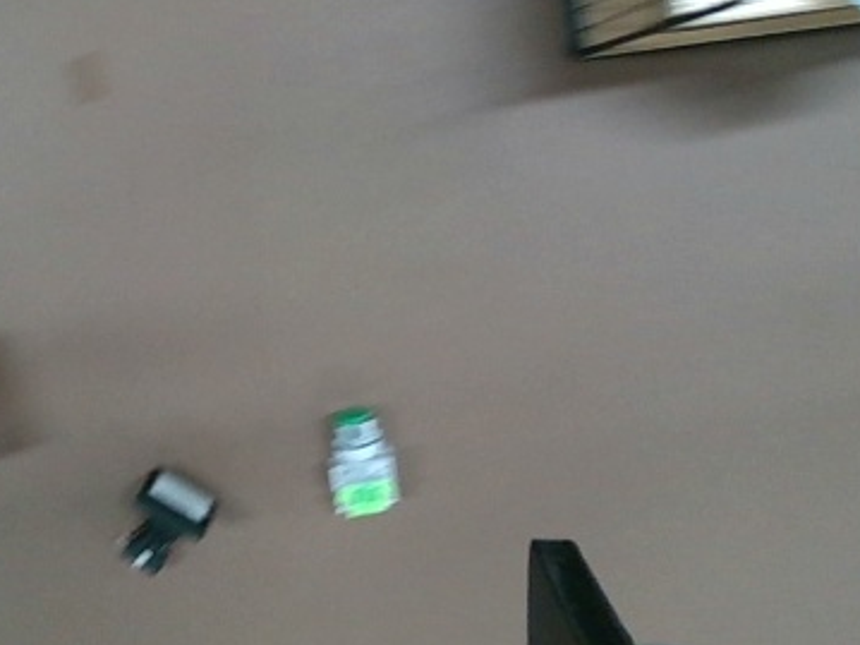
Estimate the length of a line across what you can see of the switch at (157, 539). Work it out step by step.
Real span ≈ 6.8 cm
Edges: (142, 571), (187, 481)
Apparent span = sqrt((187 - 142)^2 + (571 - 481)^2) = 101 px
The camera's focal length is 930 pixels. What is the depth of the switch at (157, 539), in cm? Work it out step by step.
Distance from the camera = focal length * real span / apparent span = 930 * 6.8 / 101 = 62.6 cm
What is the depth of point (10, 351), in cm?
61.2
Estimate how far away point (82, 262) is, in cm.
60.8
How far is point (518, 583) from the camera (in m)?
0.629
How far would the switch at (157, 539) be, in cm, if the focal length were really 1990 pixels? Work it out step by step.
Distance from the camera = focal length * real span / apparent span = 1990 * 6.8 / 101 = 134.0 cm
